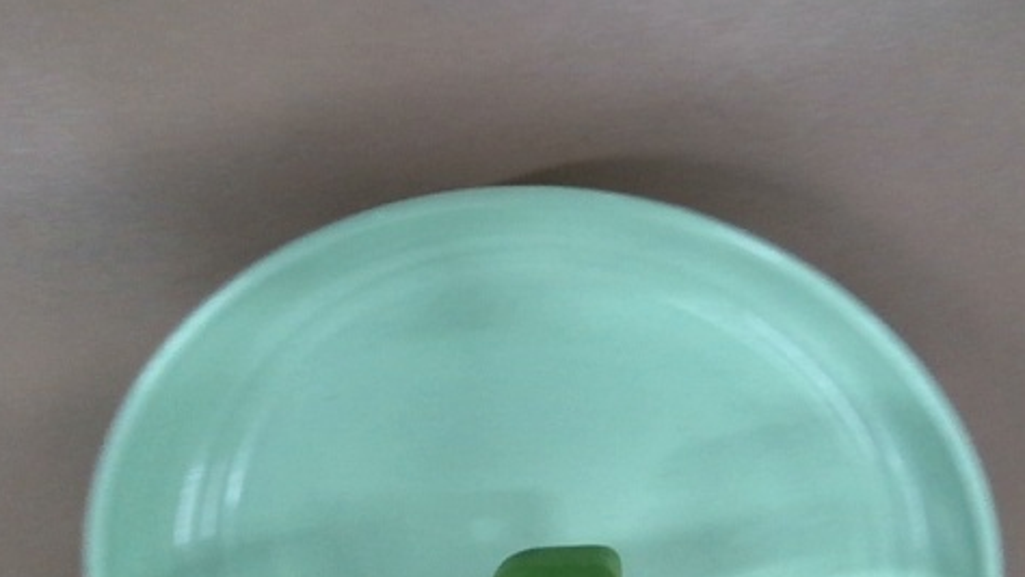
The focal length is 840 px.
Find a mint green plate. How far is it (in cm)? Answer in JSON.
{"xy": [453, 381], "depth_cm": 18.8}
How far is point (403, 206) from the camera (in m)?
0.152
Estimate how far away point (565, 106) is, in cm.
16.9
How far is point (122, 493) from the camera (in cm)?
17.5
